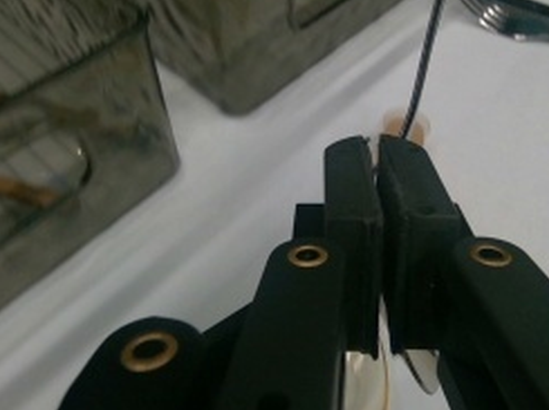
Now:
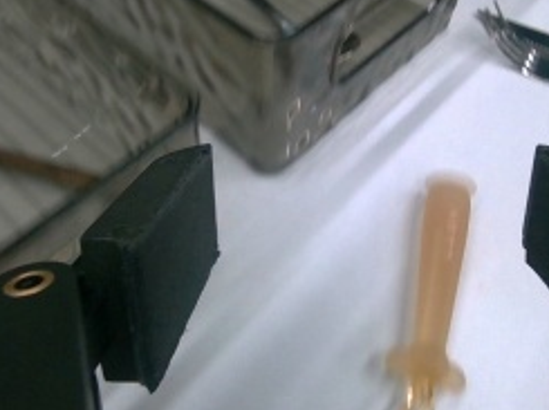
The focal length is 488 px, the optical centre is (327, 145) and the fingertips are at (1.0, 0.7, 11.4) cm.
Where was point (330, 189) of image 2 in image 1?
[294, 129]
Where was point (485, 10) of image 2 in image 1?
out of view
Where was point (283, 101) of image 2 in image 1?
[240, 37]
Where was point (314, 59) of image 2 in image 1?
out of view
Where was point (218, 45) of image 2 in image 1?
out of view
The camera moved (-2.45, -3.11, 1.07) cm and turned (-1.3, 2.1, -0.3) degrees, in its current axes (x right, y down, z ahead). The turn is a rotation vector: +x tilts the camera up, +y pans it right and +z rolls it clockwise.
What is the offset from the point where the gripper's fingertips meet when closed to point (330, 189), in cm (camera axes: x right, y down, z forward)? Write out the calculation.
In image 1: (294, 129)
Lens distortion: small
With the camera's turn undone = (294, 129) rotated by (1.3, -2.1, 0.3) degrees = (276, 118)
Parallax in y = 118 − 189 = -71 px
Pixels from centre = 118 − 145 = -27 px
Depth = (focal length × move down − pixels from centre × move ahead) ÷ parallax = (488 × (-3.11) − (-27) × 1.07) ÷ (-71) = (-1517.68 − (-28.89)) ÷ (-71) = -1488.79 ÷ (-71) = 21.0 cm
Right of the camera = (x − centre x) × depth ÷ focal length = (330 − 327) × 21.0 ÷ 488 = 0.1 cm
Down from the camera = (y − centre y) × depth ÷ focal length = (189 − 145) × 21.0 ÷ 488 = 1.9 cm
From the fingertips = (right, down, depth) − fingertips = (0.1, 1.9, 21.0) − (1.0, 0.7, 11.4) = (-0.9, 1.2, 9.6) cm
Between the fingers? no
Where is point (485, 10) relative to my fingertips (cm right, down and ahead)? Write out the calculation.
In image 1: out of view, so can't triangulate
Depth by eye ≈ 28.9 cm
Right of the camera = (x − centre x) × depth ÷ focal length = (485 − 327) × 28.9 ÷ 488 = 9.4 cm
Down from the camera = (y − centre y) × depth ÷ focal length = (10 − 145) × 28.9 ÷ 488 = -8.0 cm
From the fingertips = (right, down, depth) − fingertips = (9.4, -8.0, 28.9) − (1.0, 0.7, 11.4) = (8.4, -8.7, 17.5) cm
Between the fingers? no
